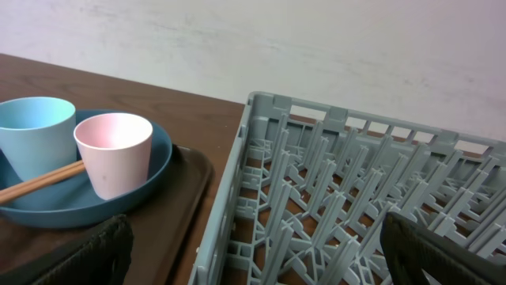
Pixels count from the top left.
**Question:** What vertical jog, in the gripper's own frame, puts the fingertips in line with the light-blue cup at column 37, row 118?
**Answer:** down: 2.8 cm

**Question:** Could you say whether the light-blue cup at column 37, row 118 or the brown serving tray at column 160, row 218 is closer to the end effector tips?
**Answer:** the brown serving tray

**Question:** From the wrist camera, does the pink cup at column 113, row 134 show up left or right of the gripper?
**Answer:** left

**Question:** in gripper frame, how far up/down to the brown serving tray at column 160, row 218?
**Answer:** down: 13.0 cm

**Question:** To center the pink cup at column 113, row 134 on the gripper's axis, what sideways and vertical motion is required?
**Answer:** left: 16.6 cm; down: 4.9 cm

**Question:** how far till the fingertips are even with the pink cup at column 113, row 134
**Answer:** 20.8 cm

